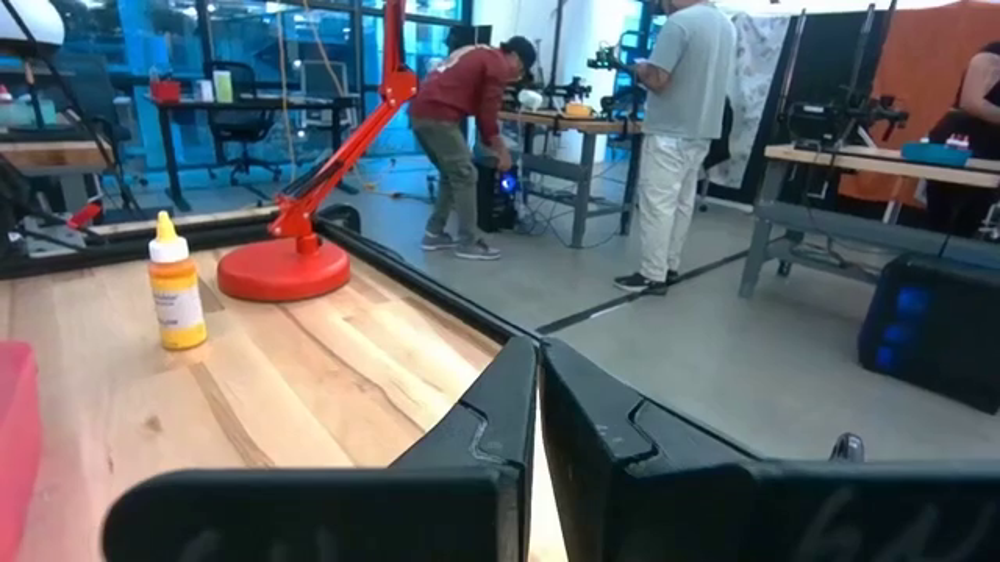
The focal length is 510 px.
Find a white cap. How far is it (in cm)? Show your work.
Location: (169, 250)
Edge pixels: (168, 219), (168, 263)
Span in the image = 263 - 219 = 44 px
Actual span ≈ 3.7 cm
Depth = focal length × actual span / span in the image = 510 × 3.7 / 44 = 42.9 cm
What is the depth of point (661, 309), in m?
2.33
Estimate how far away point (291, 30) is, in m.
3.54
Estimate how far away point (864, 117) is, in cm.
199.7
